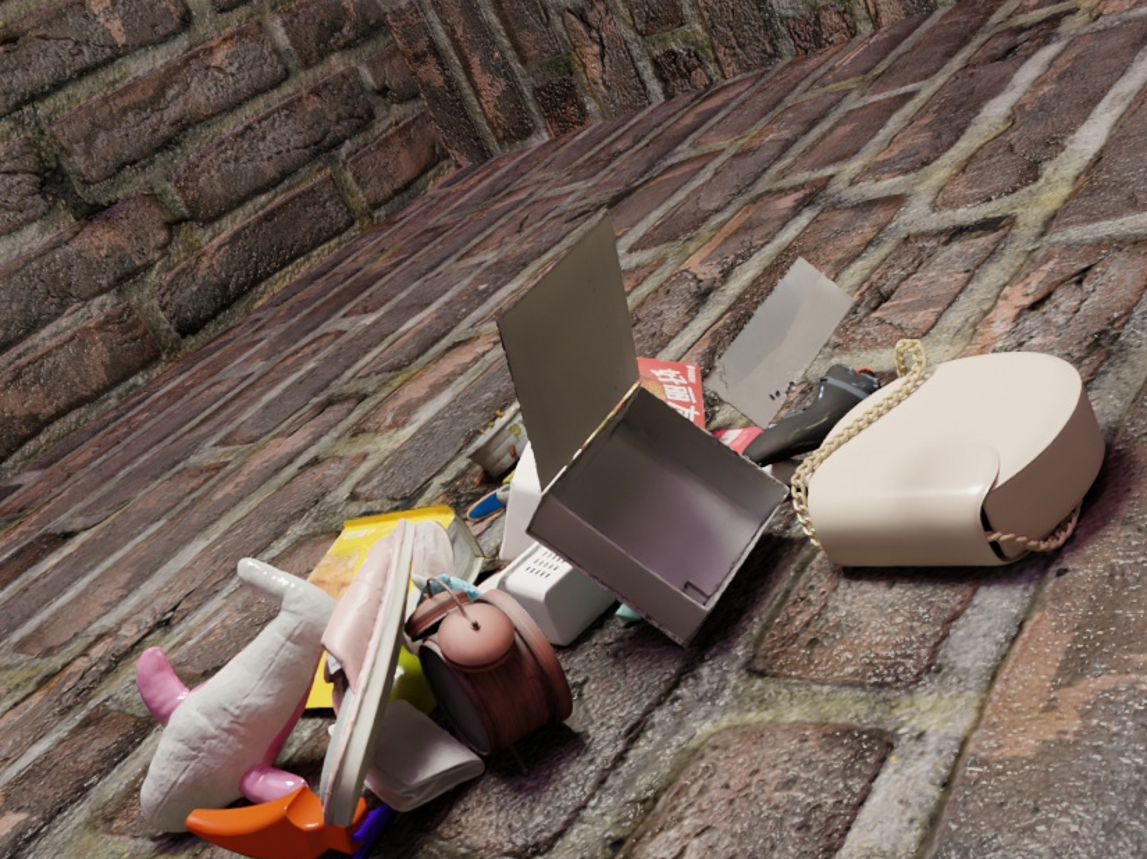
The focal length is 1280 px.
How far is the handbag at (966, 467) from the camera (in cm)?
99.6
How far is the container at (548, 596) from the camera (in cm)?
112.0
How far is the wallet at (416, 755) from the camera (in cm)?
100.2
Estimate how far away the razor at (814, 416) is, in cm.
115.4
